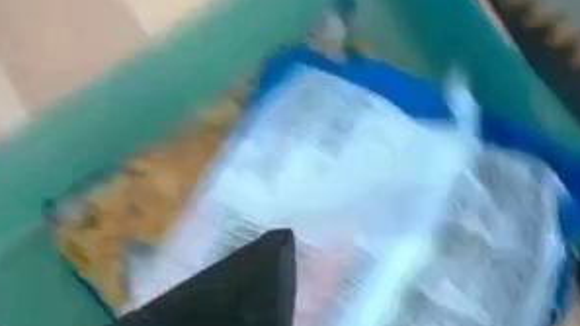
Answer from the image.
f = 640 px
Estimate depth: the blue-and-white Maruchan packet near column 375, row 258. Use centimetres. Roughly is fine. Around 16 cm.
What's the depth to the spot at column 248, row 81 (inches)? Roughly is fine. Close to 10 in.
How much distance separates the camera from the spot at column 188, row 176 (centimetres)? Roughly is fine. Roughly 24 cm.
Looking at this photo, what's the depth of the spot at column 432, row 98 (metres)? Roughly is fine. It's roughly 0.18 m from the lens.
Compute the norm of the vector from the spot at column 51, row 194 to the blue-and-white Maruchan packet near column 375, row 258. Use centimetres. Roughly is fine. Close to 13 cm.
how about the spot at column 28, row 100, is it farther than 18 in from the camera no
